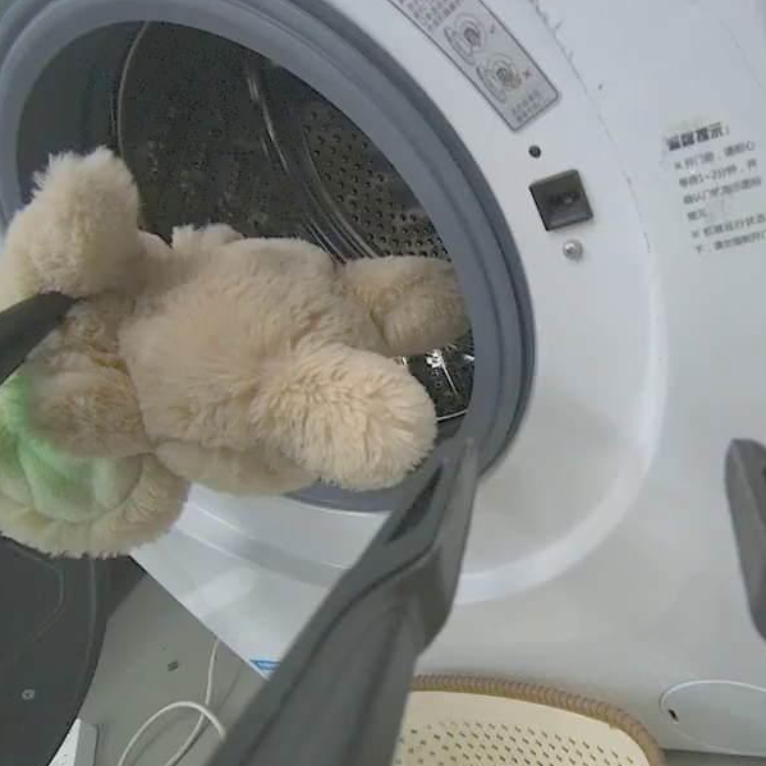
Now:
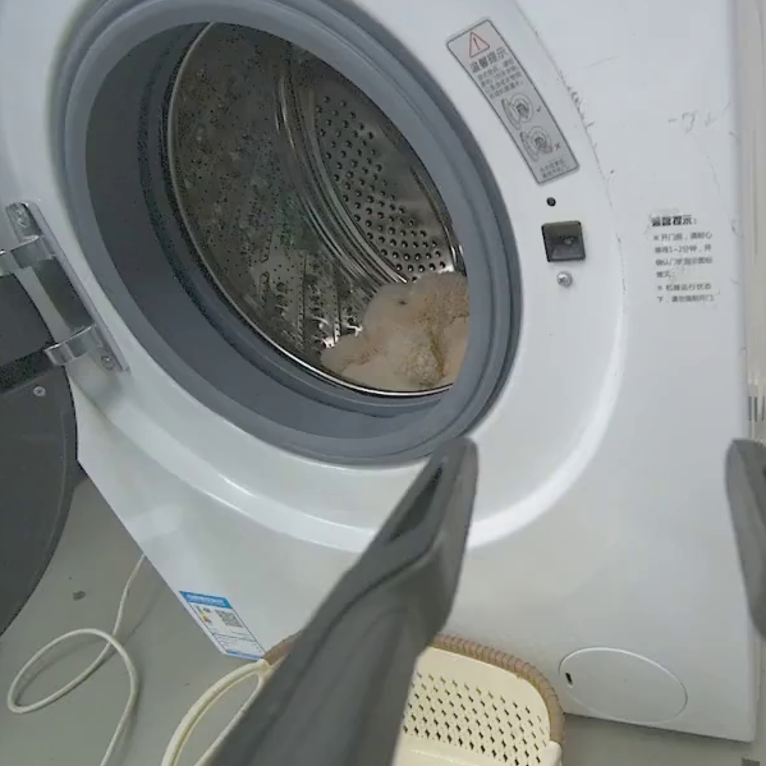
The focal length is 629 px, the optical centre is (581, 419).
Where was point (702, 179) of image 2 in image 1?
[727, 66]
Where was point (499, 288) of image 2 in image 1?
[495, 276]
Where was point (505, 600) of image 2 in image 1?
[584, 641]
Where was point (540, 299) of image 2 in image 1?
[548, 282]
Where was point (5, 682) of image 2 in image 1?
[111, 765]
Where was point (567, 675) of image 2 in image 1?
[670, 712]
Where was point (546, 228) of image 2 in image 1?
[536, 188]
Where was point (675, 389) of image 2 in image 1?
[740, 364]
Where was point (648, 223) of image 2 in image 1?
[664, 147]
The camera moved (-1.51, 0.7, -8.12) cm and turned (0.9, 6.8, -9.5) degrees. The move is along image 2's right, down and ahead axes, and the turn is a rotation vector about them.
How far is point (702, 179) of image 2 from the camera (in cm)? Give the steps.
Same point in image 1: (727, 66)
Lens distortion: small
Corrected for the turn = (727, 66) rotated by (-0.9, -6.8, 9.5) degrees = (703, 109)
Disparity in y = 109 - 179 = -70 px
Pixels from centre = 109 - 419 = -310 px
Depth = (focal length × move down - pixels from centre × move ahead) / disparity = (629 × 0.7 - (-310) × (-8.12)) / (-70) = (440.3 - 2517.2) / (-70) = -2076.9 / (-70) = 29.7 cm
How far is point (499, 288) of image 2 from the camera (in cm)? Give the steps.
Same point in image 1: (495, 276)
Lens distortion: small
Corrected for the turn = (495, 276) rotated by (-0.9, -6.8, 9.5) degrees = (443, 265)
Disparity in x = 443 - 499 = -56 px
Pixels from centre = 443 - 581 = -138 px
Depth = (focal length × move right - pixels from centre × move ahead) / disparity = (629 × (-1.51) - (-138) × (-8.12)) / (-56) = (-949.79 - 1120.56) / (-56) = -2070.35 / (-56) = 37.0 cm
